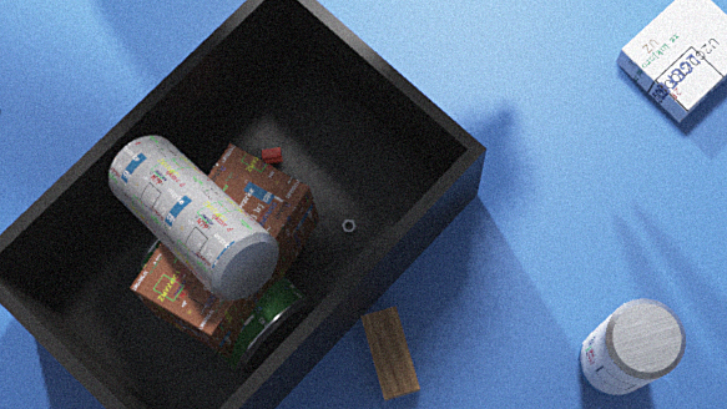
> What's the distance from my viewpoint to the box at (x=686, y=52)?
87 cm
> What's the depth to the can at (x=193, y=217)?
73 cm
> Estimate the camera's range to the block at (x=390, y=353).
83 cm
> What's the range from the camera to the spot at (x=331, y=81)?
91 cm
> Estimate the distance between the camera and the spot at (x=599, y=46).
91 cm
> Distance of the spot at (x=253, y=237) from the lens?
71 cm
> What's the camera's distance to the spot at (x=195, y=104)?
84 cm
> What's the camera's distance to the spot at (x=409, y=356)?
83 cm
